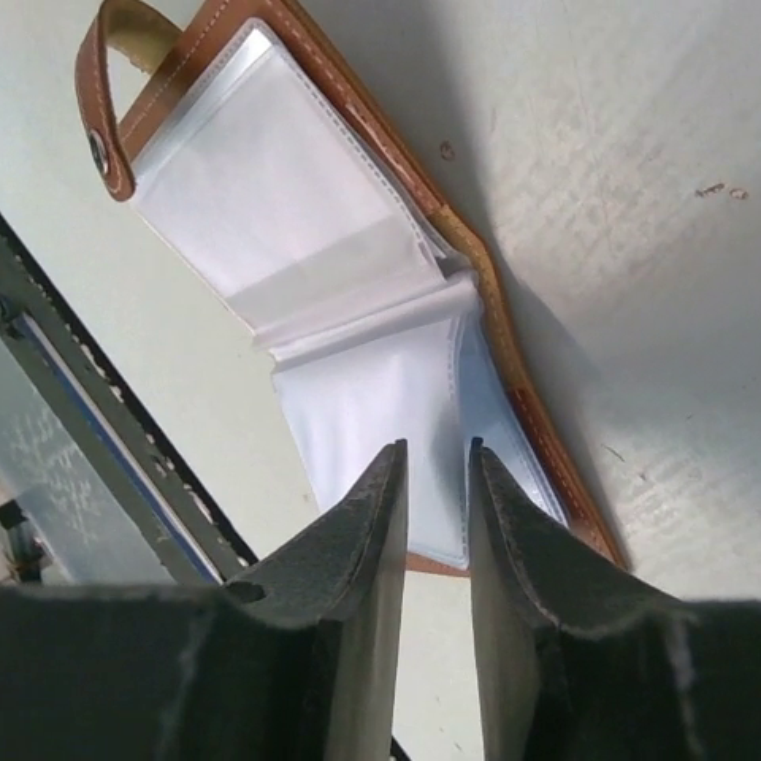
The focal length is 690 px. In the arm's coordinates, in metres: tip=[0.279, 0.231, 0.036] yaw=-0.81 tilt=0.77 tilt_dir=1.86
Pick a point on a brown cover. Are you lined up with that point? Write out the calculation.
Brown cover: at (173, 54)
Spot straight below the gripper: (459, 441)
Offset right in the image ~ -0.070 m
Offset up in the image ~ 0.075 m
Image right, in the arm's axes = (cos(yaw), sin(yaw)) = (cos(-0.81), sin(-0.81)) = (0.689, -0.724)
Image up, in the arm's axes = (-sin(yaw), cos(yaw)) = (0.724, 0.689)
Move = offset right * image right + offset up * image up = -0.070 * (0.689, -0.724) + 0.075 * (0.724, 0.689) = (0.006, 0.102) m
Target = tip + move = (0.279, 0.231) + (0.006, 0.102) = (0.285, 0.333) m
Length of the move = sqrt(0.006**2 + 0.102**2) = 0.102 m
Lined up (within 0.02 m)? 0.102 >= 0.02, so no
